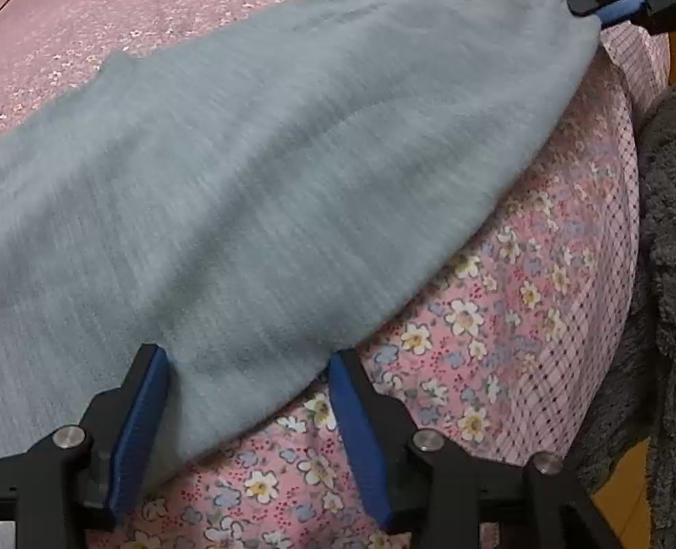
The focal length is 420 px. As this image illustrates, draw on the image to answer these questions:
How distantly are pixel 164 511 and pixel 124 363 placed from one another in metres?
0.045

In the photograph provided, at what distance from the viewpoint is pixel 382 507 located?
0.070 m

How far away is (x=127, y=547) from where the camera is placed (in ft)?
0.279

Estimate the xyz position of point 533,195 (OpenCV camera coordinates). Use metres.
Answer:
(0.082, -0.031, 0.159)

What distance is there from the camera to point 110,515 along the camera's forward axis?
57 mm

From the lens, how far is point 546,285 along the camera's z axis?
13.6 cm

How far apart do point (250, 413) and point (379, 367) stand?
0.039 metres

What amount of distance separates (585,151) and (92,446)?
0.738ft

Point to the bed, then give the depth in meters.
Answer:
[468,351], 0.122 meters

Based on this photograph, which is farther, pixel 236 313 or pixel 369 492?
pixel 236 313

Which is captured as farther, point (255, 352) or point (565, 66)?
point (565, 66)

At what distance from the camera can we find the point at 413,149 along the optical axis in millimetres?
152

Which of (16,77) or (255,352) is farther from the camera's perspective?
(16,77)

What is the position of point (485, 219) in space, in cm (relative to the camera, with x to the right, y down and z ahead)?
(5.5, -1.9, 14.8)

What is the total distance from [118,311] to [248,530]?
7.5 centimetres

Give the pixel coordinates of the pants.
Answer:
[194,193]

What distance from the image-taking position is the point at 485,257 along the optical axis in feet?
0.465

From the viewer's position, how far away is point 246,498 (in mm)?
98

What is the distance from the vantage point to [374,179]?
0.144m
